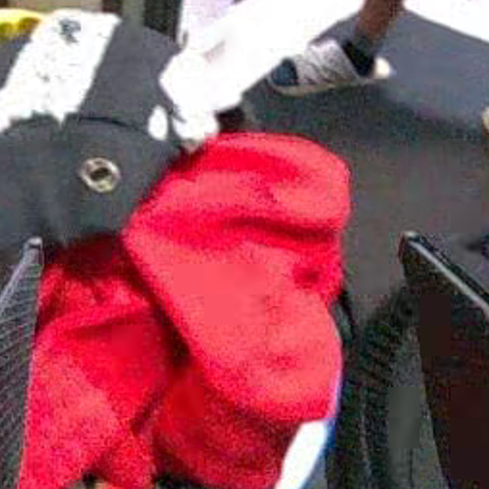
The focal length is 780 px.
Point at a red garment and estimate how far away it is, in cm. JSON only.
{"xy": [187, 343], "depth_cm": 27.4}
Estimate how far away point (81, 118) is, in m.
0.307
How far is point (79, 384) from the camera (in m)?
0.275
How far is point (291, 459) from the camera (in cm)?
32.2
